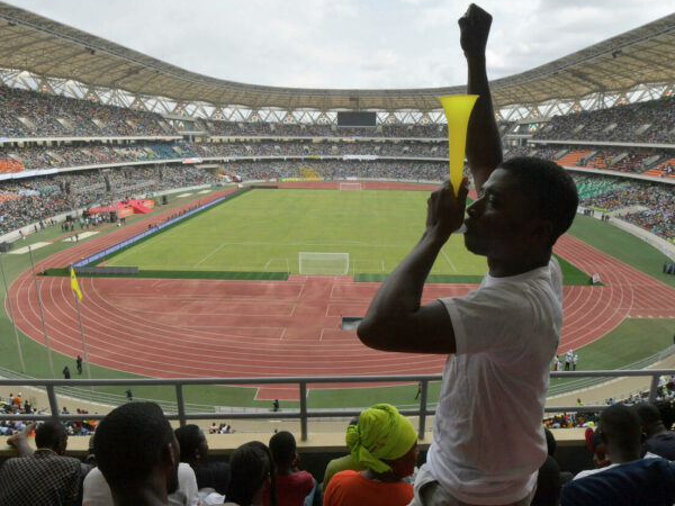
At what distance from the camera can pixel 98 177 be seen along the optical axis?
4799cm

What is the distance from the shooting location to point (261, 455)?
8.05ft

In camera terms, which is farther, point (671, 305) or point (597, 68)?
point (597, 68)

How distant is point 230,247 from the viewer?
30796 mm

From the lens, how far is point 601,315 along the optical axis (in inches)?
773

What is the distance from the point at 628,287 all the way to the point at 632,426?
80.4 ft

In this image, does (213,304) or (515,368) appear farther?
(213,304)

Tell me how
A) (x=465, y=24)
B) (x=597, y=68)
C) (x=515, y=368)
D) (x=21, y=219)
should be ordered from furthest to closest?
(x=597, y=68) → (x=21, y=219) → (x=465, y=24) → (x=515, y=368)

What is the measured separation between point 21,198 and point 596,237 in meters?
45.2

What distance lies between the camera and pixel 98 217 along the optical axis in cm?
3752

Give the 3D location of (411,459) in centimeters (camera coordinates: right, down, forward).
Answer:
(37, 105, 229)

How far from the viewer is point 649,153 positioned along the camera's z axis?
4250 cm

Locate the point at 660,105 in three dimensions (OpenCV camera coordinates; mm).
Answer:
(33034, -15123, 45230)

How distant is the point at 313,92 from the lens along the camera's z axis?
67.4m

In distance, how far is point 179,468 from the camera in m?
2.76

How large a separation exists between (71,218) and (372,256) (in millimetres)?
25450

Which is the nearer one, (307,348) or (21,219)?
(307,348)

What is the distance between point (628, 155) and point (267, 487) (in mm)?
52519

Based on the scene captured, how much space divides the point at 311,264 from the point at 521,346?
84.0 feet

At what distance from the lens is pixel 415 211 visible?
44661 mm

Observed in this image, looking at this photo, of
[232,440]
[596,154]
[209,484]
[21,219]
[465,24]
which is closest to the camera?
[465,24]

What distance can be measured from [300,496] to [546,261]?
8.45 feet

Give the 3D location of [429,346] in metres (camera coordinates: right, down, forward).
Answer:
(0.26, 0.27, 1.29)
